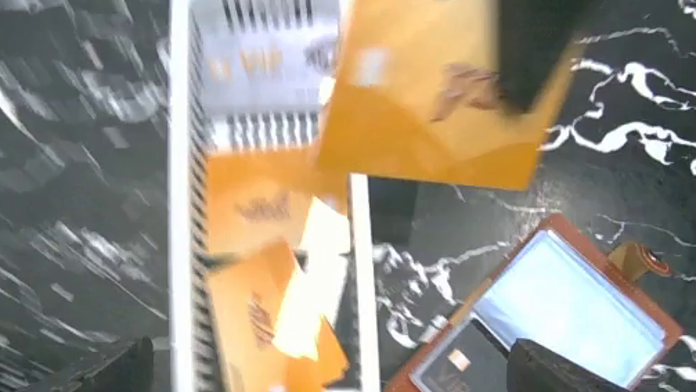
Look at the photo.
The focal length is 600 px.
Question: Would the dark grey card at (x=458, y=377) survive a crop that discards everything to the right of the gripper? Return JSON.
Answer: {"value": "no"}

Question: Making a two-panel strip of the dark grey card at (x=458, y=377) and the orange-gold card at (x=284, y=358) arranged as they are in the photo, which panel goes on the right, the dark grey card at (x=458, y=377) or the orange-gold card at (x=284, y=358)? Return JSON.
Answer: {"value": "the dark grey card"}

